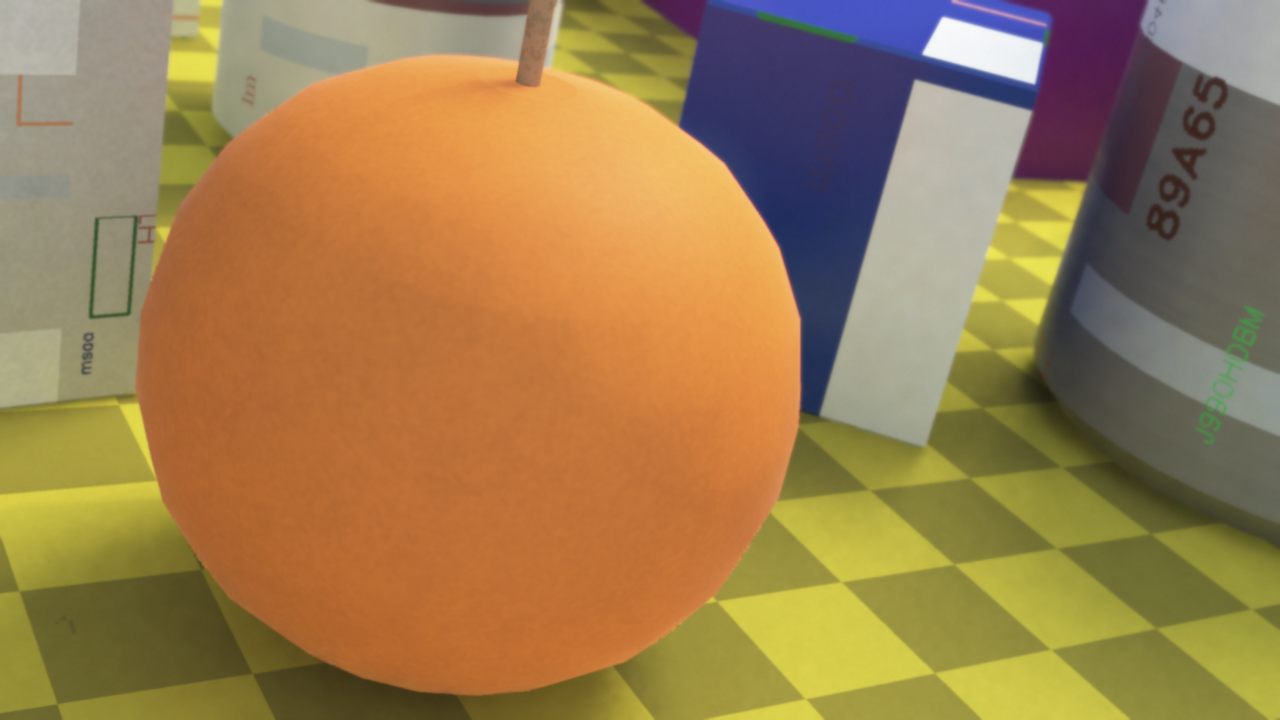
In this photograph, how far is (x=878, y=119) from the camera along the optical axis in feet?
0.759

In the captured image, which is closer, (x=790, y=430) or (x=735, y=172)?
(x=790, y=430)

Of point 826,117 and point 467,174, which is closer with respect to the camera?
point 467,174

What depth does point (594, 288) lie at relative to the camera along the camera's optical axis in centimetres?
13.9

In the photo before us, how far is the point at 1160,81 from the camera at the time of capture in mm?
243

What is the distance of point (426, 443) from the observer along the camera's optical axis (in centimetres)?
13.6

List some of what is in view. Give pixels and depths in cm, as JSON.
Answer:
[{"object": "box", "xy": [871, 175], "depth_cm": 23.4}]

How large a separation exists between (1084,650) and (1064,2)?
219 mm

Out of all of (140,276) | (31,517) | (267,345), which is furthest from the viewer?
(140,276)

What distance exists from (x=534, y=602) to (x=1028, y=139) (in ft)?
0.935

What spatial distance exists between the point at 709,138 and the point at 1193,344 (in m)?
0.079

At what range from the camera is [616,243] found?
142 mm

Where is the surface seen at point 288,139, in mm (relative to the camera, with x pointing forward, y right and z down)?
(149, -33, -21)

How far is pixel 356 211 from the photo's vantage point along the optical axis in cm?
14.0

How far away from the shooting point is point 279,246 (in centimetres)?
14.1

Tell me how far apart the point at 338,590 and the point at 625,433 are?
30 millimetres

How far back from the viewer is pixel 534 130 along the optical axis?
14.7 cm

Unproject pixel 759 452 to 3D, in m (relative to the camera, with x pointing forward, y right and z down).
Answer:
(0.153, 0.011, 0.009)
